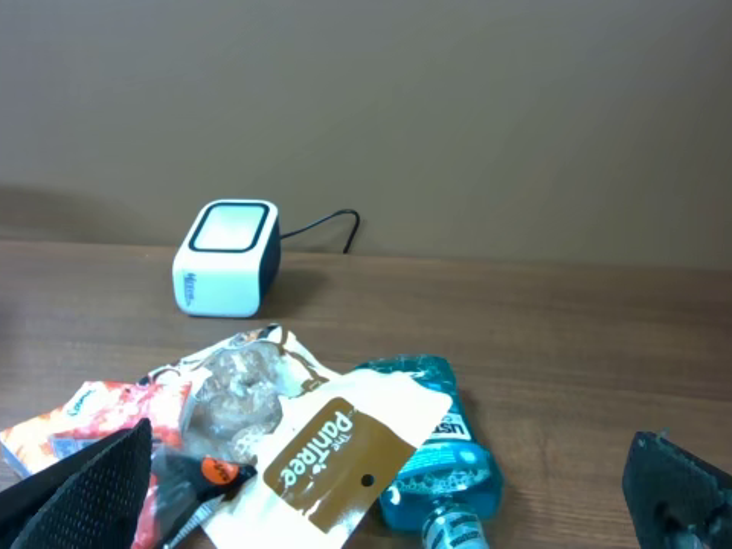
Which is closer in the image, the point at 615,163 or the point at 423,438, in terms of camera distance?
the point at 423,438

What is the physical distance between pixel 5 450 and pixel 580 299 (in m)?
0.51

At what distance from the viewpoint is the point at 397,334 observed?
18.47 inches

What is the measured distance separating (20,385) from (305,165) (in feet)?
1.18

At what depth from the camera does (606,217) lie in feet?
1.87

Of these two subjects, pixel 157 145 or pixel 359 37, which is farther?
pixel 157 145

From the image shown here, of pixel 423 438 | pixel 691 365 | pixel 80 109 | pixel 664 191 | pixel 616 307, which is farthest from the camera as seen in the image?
pixel 80 109

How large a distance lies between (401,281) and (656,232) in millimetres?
307

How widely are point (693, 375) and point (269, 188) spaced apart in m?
0.49

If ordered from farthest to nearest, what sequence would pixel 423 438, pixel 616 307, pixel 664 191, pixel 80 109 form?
1. pixel 80 109
2. pixel 664 191
3. pixel 616 307
4. pixel 423 438

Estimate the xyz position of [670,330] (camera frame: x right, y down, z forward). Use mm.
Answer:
(294, 54, 463)

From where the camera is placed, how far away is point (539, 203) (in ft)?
1.89

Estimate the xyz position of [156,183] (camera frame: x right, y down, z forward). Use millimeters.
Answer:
(-269, -117, 647)

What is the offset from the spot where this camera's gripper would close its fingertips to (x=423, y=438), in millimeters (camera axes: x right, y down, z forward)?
(31, 64, 201)

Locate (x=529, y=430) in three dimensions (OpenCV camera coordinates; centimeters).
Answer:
(11.9, 11.3, 35.2)

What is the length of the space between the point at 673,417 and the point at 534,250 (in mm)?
280

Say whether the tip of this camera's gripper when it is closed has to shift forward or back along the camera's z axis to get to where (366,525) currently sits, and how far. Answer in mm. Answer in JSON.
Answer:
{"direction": "forward", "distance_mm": 190}

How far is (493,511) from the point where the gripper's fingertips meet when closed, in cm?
22.0

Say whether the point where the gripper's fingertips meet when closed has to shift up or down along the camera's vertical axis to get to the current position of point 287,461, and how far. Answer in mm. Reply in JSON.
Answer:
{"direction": "down", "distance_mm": 74}

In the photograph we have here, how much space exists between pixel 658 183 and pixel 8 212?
2.761ft

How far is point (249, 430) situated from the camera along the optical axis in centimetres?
31.5

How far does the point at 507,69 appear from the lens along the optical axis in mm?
516

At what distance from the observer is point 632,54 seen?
0.49 m

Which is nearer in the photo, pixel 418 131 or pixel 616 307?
pixel 616 307

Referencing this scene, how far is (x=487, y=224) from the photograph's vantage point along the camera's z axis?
1.961ft

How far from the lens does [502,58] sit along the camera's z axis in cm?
51.2

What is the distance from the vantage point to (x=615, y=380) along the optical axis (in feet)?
1.31
